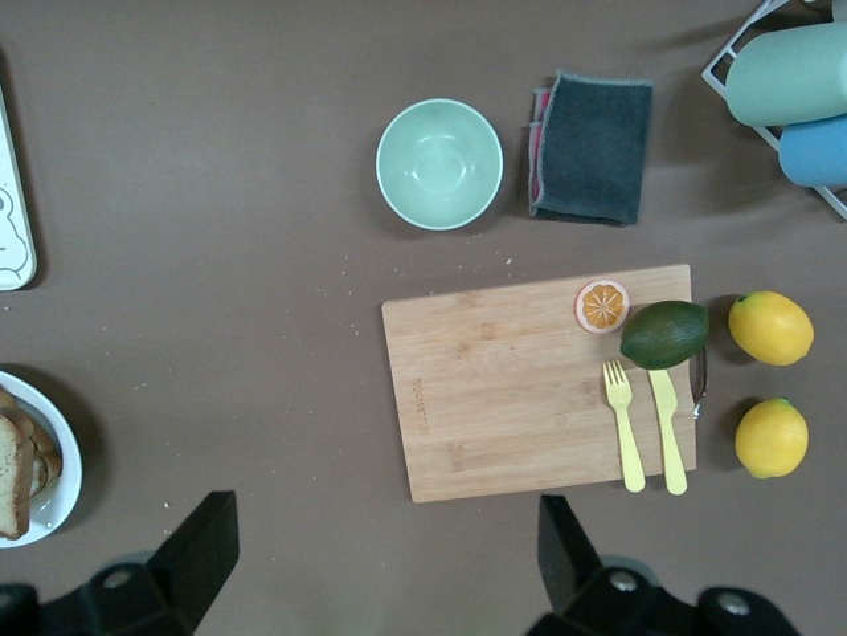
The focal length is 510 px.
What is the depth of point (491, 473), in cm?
58.6
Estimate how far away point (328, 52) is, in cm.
51.7
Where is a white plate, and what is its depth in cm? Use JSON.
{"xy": [54, 504], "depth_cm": 59.7}
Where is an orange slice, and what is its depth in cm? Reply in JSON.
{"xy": [601, 308], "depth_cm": 54.0}
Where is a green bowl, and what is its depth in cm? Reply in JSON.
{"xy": [440, 153], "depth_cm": 51.7}
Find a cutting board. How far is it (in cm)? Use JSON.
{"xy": [504, 411], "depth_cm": 57.0}
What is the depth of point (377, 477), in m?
0.607
